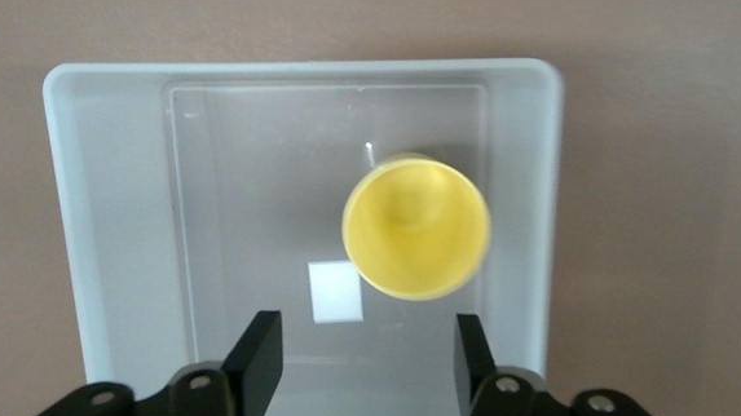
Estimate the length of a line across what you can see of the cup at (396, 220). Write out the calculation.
Real size ≈ 7.9 cm
Endpoints: (347, 201), (483, 256)
Size in the image = √((483 − 347)² + (256 − 201)²) = 147 px
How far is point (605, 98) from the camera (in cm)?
33.9
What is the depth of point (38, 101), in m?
0.33
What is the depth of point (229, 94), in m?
0.33
